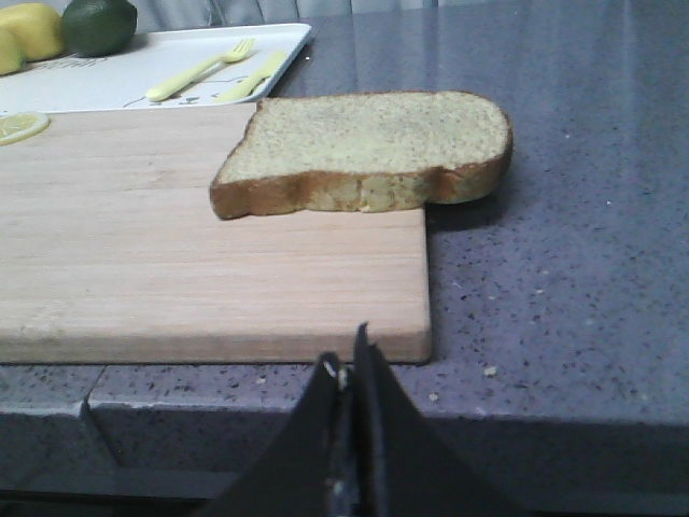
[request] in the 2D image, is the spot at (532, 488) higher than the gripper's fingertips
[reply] No
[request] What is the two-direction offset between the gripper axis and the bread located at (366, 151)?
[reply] 0.9 cm right, 2.2 cm up
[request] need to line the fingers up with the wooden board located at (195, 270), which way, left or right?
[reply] Left
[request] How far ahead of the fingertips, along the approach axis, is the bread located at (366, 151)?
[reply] 16.7 cm
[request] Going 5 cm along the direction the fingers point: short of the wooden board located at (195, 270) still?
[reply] Yes
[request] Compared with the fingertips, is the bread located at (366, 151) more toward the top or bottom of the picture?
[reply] Top
